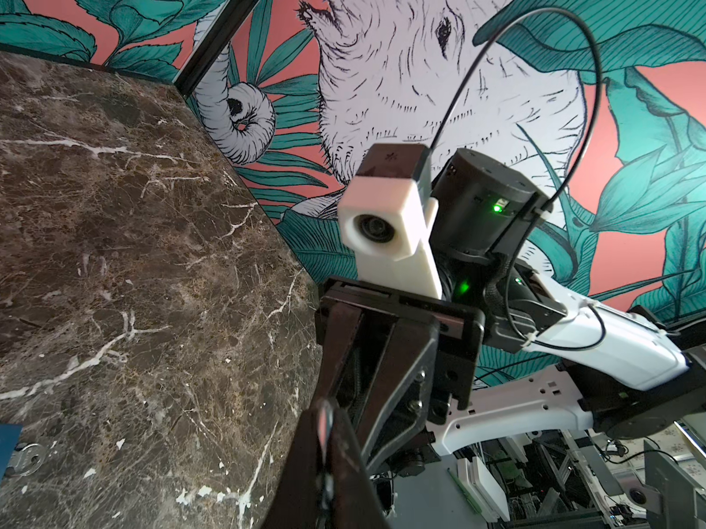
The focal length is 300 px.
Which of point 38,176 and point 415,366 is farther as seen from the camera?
point 38,176

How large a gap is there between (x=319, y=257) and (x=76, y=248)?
0.506 meters

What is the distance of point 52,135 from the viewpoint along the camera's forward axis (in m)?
0.332

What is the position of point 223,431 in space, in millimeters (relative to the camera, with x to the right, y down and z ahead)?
(-158, 188, 350)

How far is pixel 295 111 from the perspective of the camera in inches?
25.51

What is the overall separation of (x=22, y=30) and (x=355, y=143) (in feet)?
1.807

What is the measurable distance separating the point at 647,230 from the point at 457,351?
0.649 m

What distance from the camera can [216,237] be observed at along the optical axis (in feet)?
1.619

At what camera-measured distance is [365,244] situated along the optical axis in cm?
15.5

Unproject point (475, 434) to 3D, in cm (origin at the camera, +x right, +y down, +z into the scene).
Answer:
(16.4, 21.6, 43.3)

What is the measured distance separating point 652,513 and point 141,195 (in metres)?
1.095

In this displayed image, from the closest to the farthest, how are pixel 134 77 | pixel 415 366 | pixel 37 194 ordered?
pixel 415 366 → pixel 37 194 → pixel 134 77

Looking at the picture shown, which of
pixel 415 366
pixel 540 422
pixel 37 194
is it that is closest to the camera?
pixel 415 366

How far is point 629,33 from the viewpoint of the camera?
51.0cm

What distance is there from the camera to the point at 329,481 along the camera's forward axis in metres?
0.070

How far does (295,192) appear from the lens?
28.01 inches

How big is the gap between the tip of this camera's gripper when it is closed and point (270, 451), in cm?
36.4

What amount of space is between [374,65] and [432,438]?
62.3cm

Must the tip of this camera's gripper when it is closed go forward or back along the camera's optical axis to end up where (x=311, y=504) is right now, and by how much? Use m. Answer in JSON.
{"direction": "back", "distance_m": 0.034}

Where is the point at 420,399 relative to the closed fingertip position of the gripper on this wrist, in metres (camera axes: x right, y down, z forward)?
(0.048, 0.022, 0.077)

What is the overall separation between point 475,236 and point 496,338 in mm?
89

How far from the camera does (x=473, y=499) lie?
0.798 metres

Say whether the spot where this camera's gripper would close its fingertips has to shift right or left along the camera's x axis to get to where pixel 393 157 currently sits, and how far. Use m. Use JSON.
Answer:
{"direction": "right", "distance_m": 0.029}

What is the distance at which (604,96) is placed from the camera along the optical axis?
0.544m

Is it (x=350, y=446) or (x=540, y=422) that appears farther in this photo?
(x=540, y=422)

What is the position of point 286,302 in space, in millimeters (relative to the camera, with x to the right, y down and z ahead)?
(-133, 69, 570)
